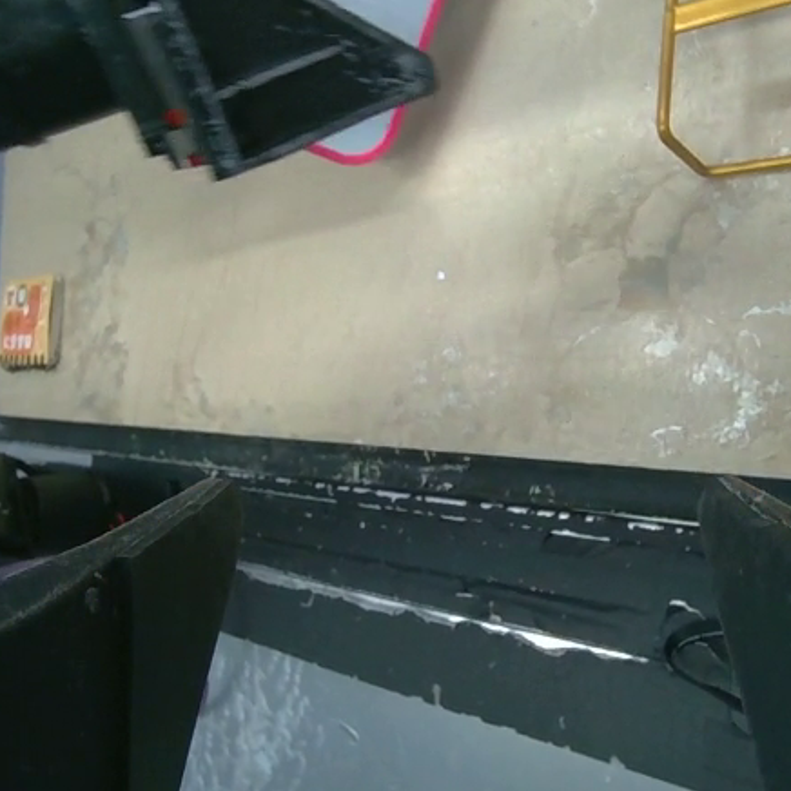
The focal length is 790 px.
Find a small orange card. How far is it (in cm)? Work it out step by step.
Position in the image: (28, 322)
Edge pixels: (28, 280), (28, 367)
Apparent size = 367 − 280 = 87 px
Actual size ≈ 8.1 cm
Depth = focal length × actual size / apparent size = 790 × 8.1 / 87 = 73.6 cm
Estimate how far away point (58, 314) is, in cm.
70.1
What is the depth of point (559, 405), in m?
0.39
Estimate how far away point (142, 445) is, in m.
0.62
